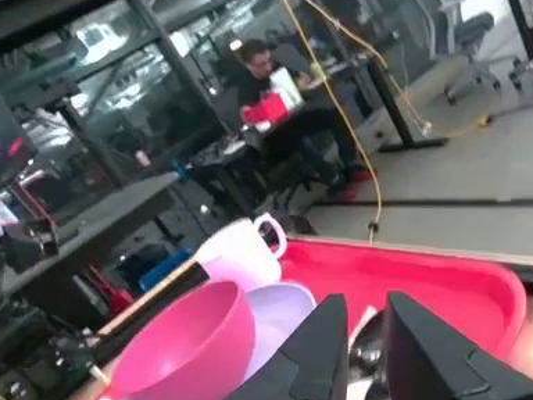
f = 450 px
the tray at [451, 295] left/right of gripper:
right
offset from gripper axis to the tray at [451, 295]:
right: 110 millimeters and down: 139 millimeters
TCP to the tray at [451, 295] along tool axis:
266 millimeters
